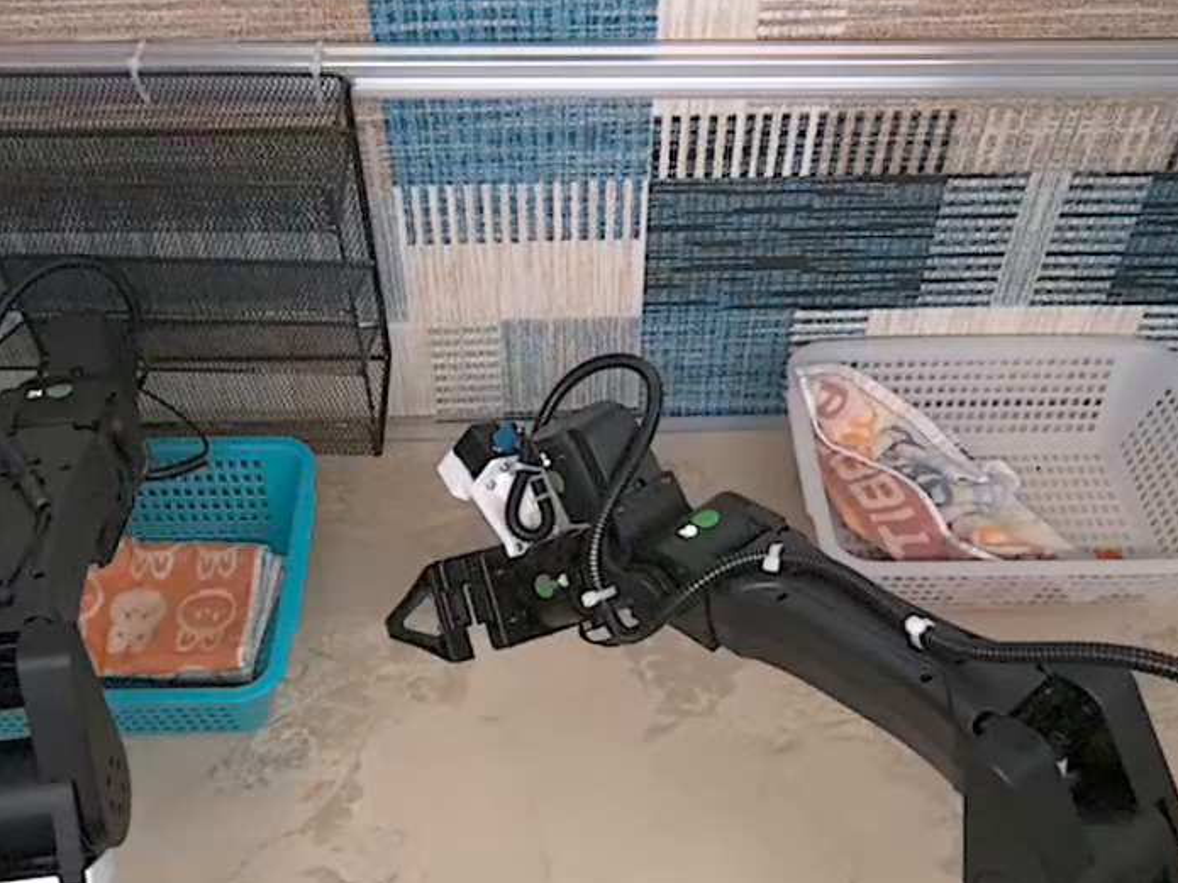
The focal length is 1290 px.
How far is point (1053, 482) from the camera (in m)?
1.17
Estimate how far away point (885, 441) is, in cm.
117.0
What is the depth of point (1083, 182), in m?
1.08
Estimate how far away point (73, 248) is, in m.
1.11
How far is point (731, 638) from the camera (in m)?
0.70
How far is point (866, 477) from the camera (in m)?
1.12
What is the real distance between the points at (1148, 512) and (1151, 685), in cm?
16.9
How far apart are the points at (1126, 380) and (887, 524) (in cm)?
27.8
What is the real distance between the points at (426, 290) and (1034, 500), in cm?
57.8
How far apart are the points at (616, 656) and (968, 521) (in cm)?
33.0
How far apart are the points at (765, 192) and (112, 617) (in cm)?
64.8
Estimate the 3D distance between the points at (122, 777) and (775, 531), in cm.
37.6
